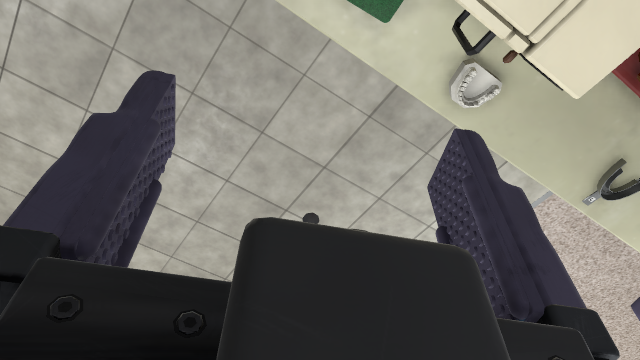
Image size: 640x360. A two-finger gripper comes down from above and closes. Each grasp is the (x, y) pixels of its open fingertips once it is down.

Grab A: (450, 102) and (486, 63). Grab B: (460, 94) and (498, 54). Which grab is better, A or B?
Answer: A

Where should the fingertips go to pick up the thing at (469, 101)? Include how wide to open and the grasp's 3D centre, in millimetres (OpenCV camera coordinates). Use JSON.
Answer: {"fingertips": [[445, 99], [499, 69]], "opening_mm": 90, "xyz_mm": [239, -150, 699]}

